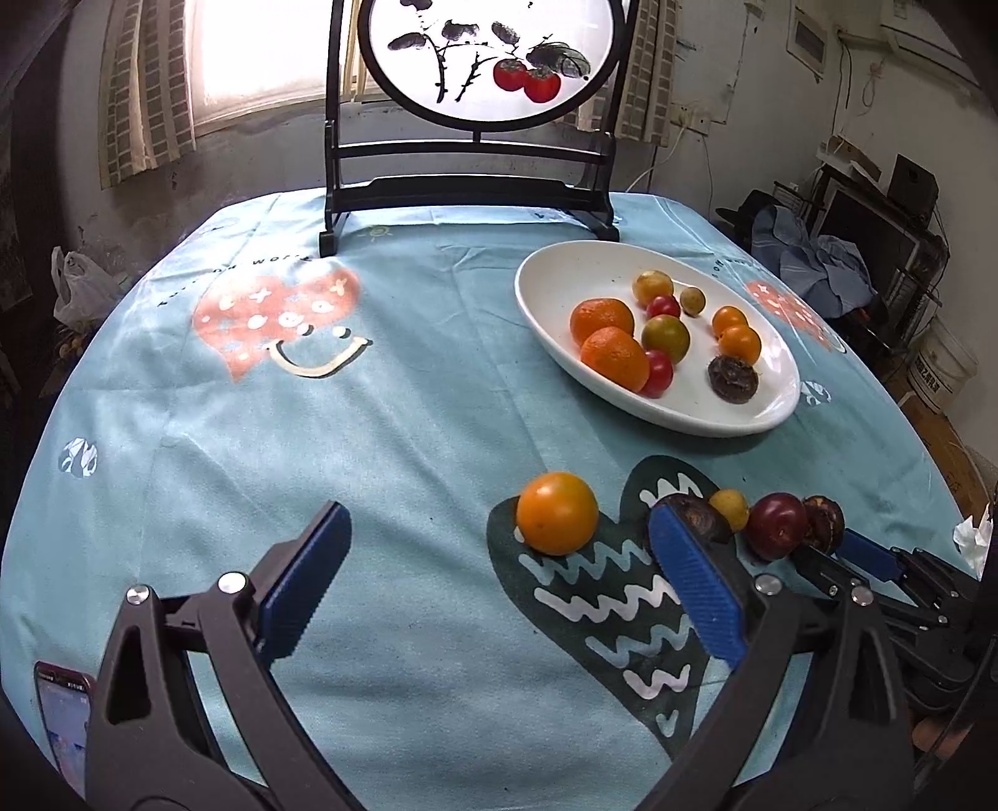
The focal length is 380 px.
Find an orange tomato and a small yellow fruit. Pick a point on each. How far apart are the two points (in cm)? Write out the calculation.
Orange tomato: pixel (557, 513), depth ≈ 16.1 cm
Small yellow fruit: pixel (730, 509), depth ≈ 17.7 cm
Offset across the image ≈ 10.3 cm
Depth offset = 17.7 − 16.1 = 1.6 cm
Total distance = √(offset across the image² + depth offset²) = √(10.3² + 1.6²) = 10.4 cm
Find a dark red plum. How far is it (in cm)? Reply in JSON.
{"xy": [777, 526], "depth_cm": 15.9}
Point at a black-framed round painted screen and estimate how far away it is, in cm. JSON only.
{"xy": [474, 125], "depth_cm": 37.3}
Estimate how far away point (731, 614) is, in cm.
6.1
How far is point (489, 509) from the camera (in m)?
0.187
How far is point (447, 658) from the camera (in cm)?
13.3
